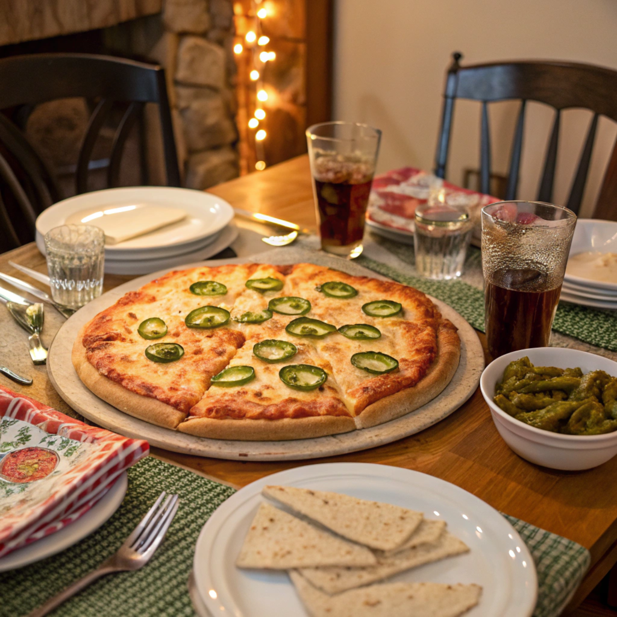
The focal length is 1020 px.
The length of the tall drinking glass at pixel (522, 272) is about 13.6 centimeters.
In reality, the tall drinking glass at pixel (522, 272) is 7.4 centimeters wide.
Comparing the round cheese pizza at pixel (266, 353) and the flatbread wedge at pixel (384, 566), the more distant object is the round cheese pizza.
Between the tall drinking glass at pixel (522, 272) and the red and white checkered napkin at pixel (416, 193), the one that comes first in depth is the tall drinking glass.
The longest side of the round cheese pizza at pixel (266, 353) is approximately 35.5 centimeters.
